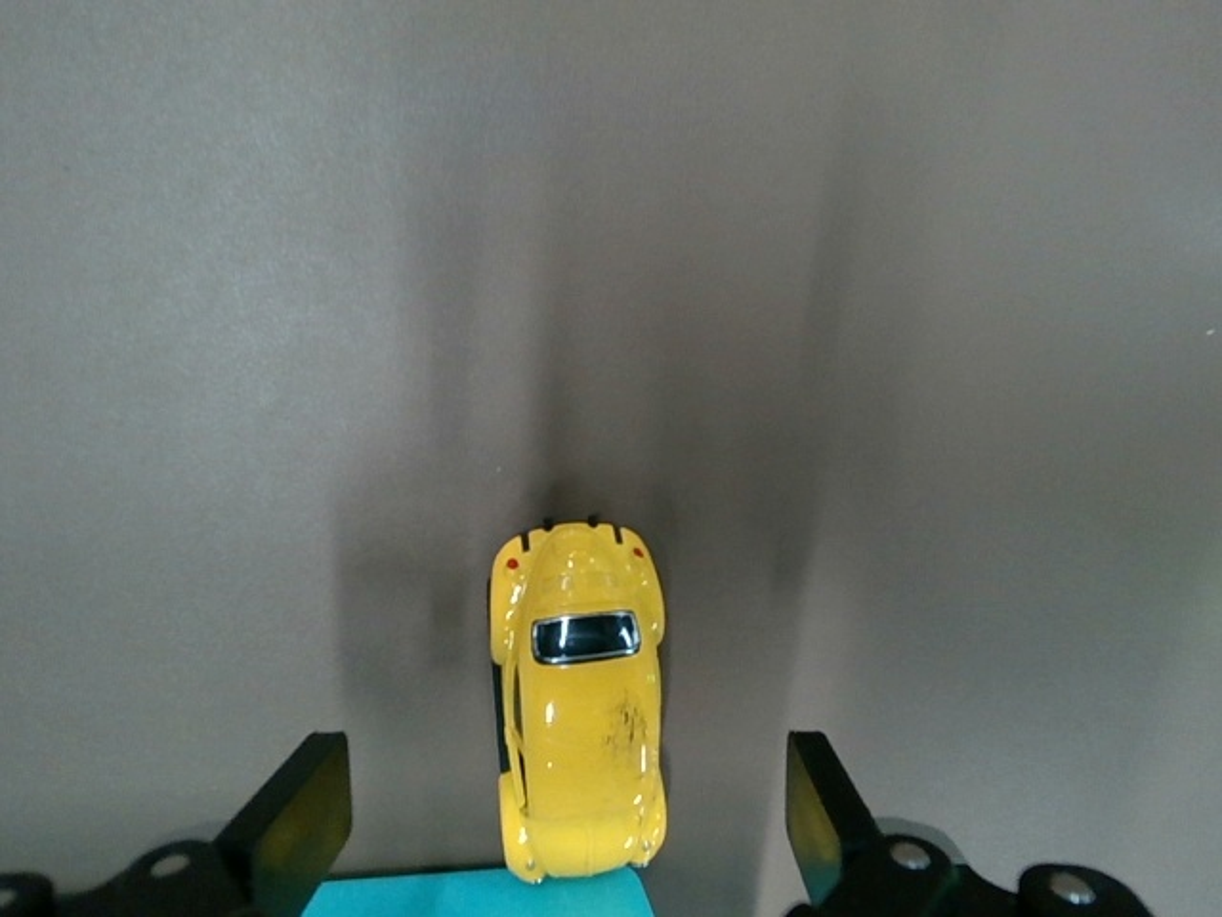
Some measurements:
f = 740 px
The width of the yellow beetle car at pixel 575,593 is 0.04 m.
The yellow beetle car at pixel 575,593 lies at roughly 0.18 m from the camera.
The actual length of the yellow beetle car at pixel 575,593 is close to 0.10 m.
